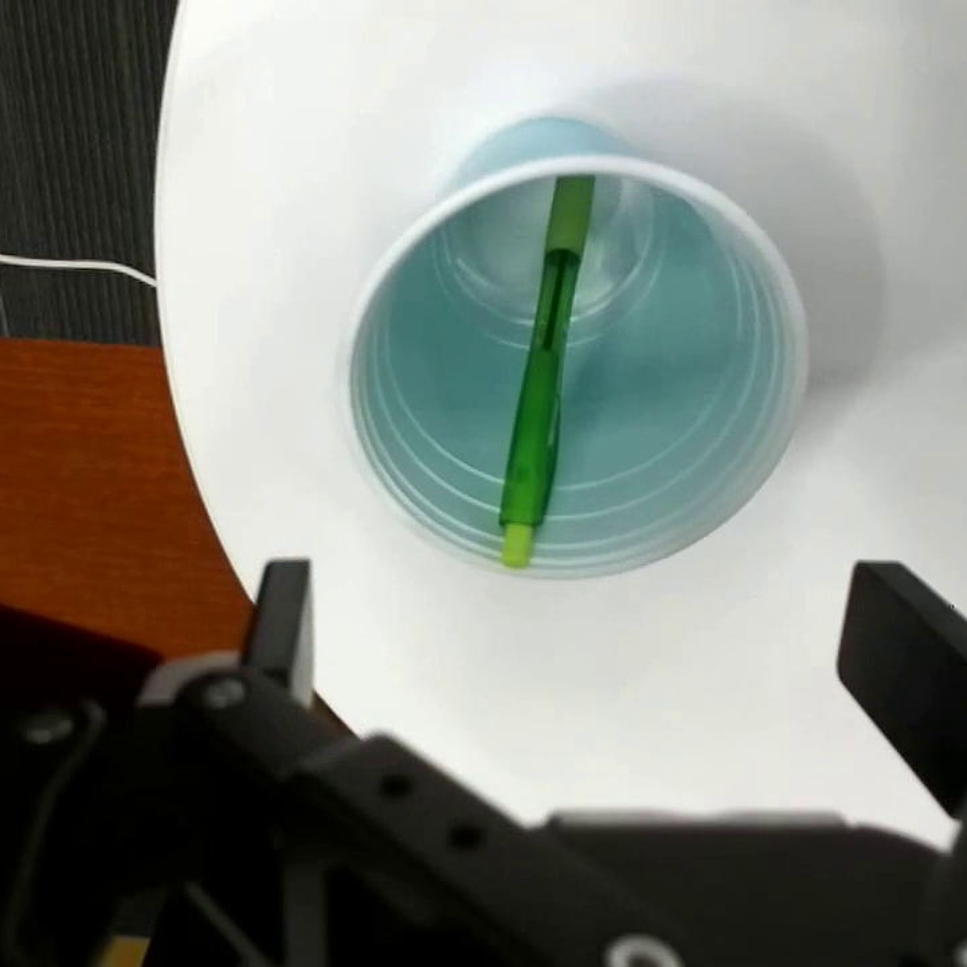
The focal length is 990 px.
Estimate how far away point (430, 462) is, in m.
0.237
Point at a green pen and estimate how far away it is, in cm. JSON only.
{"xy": [533, 447], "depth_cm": 23.6}
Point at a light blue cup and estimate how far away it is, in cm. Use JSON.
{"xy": [682, 384], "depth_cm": 24.8}
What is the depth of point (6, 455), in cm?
117.4
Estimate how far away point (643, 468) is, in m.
0.246
